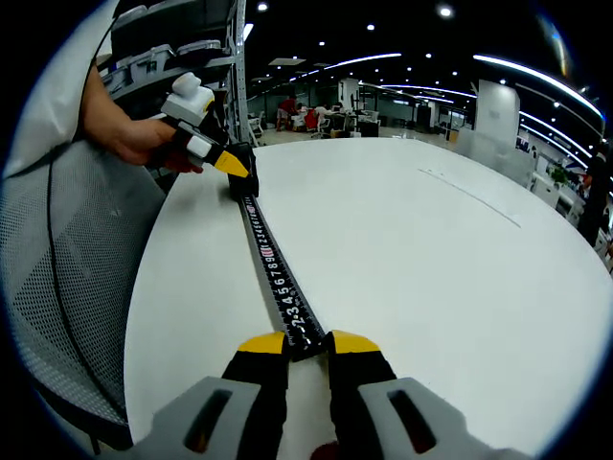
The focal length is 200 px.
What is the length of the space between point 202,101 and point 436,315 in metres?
0.387

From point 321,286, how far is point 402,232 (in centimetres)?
12.5

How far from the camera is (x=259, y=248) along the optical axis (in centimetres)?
19.0

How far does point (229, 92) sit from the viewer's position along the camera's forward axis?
1.182 metres

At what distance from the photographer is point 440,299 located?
143 mm

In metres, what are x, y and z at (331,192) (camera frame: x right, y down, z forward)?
(0.035, -0.070, 0.316)

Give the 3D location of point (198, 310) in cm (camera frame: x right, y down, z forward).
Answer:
(-9.3, 6.2, 14.3)

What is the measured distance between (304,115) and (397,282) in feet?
19.830

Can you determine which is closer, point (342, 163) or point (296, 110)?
point (342, 163)

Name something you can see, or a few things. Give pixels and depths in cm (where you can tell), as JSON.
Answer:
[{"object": "mesh chair", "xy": [68, 288]}, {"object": "blade", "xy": [272, 272], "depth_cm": 16.4}]

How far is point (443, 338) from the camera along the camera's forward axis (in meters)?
0.113

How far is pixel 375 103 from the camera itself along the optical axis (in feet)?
16.667

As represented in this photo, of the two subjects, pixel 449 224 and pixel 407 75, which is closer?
pixel 449 224

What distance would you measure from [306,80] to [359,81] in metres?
1.688

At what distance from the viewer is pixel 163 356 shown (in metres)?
0.104

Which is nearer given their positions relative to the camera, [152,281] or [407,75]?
[152,281]

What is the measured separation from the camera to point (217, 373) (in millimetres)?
102

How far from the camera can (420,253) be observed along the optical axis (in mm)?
193
